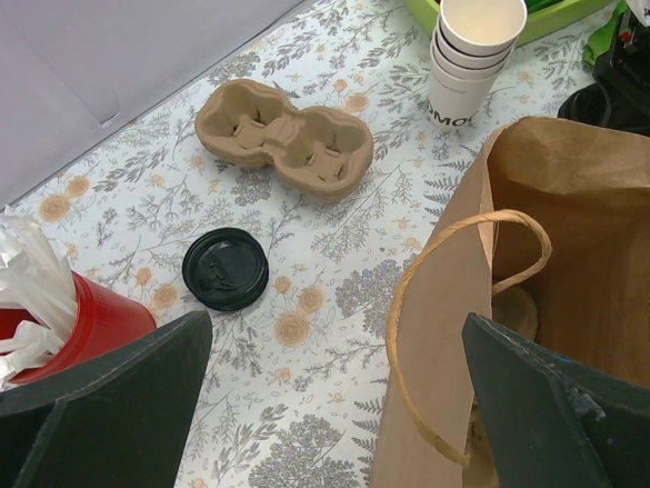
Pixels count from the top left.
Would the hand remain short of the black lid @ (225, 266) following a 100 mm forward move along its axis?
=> Yes
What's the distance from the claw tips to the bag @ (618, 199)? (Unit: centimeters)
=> 21.2 cm
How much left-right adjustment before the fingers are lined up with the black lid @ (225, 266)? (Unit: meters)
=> 0.132 m left
